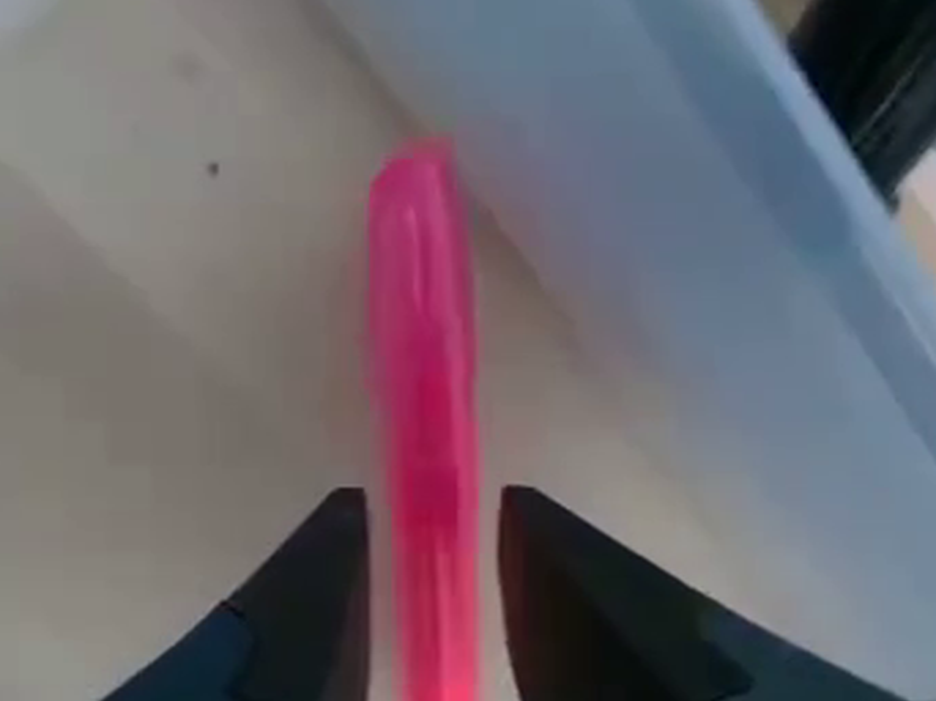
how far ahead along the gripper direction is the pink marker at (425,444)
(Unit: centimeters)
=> 1.5
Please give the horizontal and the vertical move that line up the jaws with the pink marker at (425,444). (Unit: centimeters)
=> 0.2 left; 0.5 up
